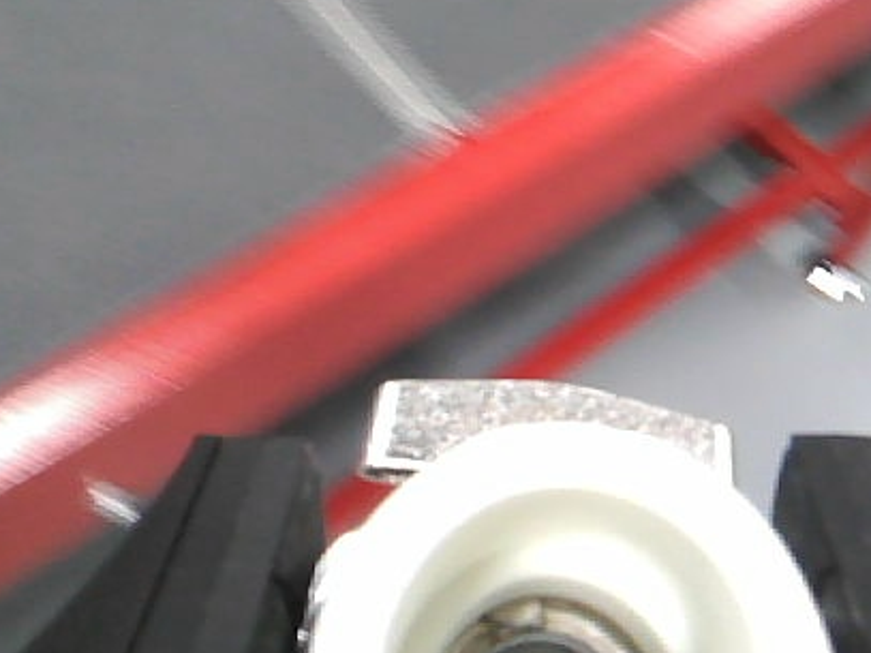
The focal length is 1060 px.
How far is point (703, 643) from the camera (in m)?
0.096
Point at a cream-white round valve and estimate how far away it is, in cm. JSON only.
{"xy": [563, 602], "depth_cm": 10.3}
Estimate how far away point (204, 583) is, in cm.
9.1
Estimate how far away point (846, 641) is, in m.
0.089
